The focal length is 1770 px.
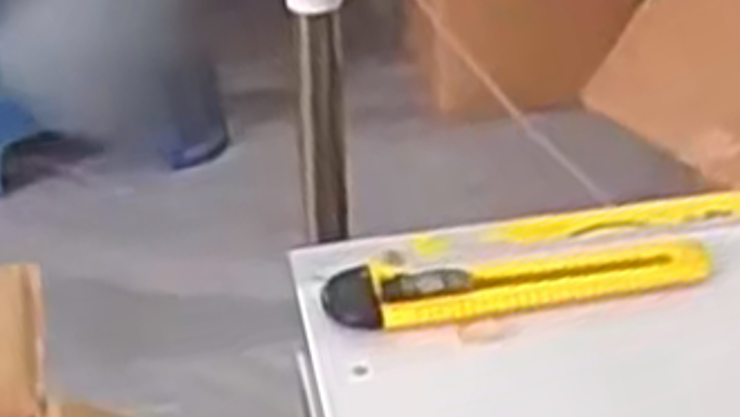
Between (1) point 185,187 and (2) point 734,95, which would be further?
(1) point 185,187

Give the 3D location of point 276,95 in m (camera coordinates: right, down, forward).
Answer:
(-0.115, -0.139, 2.184)

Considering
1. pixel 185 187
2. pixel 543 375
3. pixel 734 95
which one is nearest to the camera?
pixel 543 375

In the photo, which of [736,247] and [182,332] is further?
[182,332]

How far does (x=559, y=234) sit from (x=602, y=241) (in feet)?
0.060

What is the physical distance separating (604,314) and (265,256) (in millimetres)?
1197

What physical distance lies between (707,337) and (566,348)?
50mm

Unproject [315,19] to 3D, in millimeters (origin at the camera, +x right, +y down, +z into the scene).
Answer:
(-30, -101, 952)

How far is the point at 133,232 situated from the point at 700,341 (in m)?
1.435

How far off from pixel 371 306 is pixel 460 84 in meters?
1.241

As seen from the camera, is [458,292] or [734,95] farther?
[734,95]

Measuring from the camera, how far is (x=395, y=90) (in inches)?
86.88

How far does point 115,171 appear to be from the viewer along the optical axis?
82.50 inches

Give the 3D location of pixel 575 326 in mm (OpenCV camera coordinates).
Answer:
(76, 44, 663)

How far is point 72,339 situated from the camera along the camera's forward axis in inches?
71.66

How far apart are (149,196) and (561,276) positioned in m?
1.386

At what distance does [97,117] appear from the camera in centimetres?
217.1

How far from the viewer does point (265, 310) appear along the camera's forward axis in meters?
1.799

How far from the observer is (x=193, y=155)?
211.1 centimetres

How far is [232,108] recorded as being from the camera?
2.210m

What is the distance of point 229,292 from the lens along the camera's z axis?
6.091ft

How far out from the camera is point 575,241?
71.2cm

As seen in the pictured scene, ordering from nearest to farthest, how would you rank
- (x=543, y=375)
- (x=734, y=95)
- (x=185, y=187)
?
(x=543, y=375) → (x=734, y=95) → (x=185, y=187)
